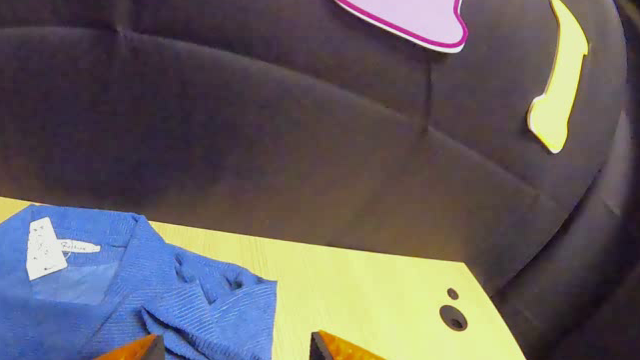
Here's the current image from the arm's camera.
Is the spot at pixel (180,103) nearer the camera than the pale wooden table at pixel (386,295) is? yes
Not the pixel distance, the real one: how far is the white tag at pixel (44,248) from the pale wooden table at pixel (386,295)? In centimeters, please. roughly 42.5 centimeters
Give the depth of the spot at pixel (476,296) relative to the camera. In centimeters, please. roughly 47.5 centimeters
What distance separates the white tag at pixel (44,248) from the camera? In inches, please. roughly 9.3 inches
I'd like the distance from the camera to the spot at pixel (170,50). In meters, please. roughly 0.240 meters
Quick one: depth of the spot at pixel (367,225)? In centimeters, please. roughly 42.3 centimeters
